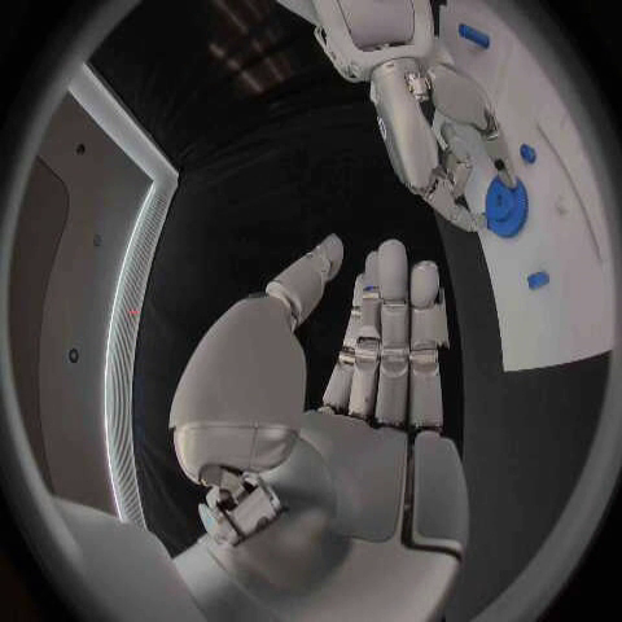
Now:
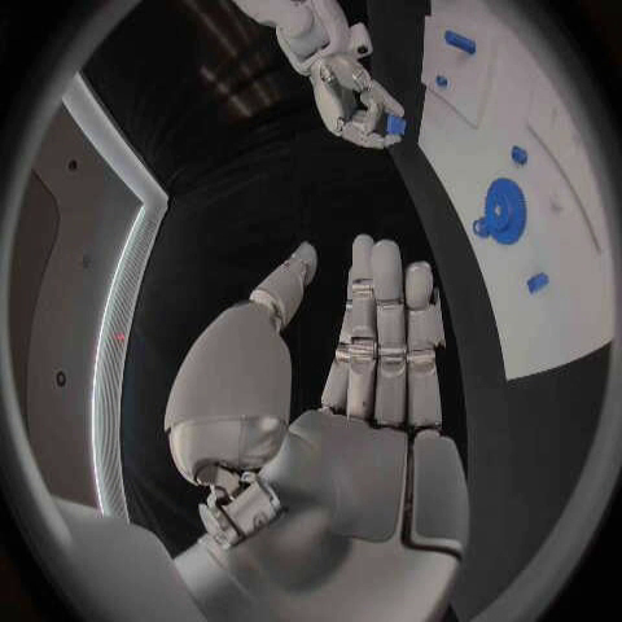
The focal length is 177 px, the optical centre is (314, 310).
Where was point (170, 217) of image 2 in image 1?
[181, 193]
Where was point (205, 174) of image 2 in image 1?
[215, 150]
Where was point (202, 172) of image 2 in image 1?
[213, 149]
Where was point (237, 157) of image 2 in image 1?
[248, 133]
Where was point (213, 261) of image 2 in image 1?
[224, 236]
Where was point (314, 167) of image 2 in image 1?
[326, 145]
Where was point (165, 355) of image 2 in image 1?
[177, 329]
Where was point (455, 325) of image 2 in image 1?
[458, 312]
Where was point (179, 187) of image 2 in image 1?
[189, 164]
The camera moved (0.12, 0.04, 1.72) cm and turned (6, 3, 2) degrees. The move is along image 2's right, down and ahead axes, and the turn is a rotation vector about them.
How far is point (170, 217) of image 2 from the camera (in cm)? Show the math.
Match in image 1: (181, 193)
Lens distortion: too large to triangulate
Depth ≈ 112.2 cm
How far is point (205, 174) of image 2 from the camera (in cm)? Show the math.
Match in image 1: (215, 150)
Lens distortion: too large to triangulate
Depth ≈ 119.9 cm
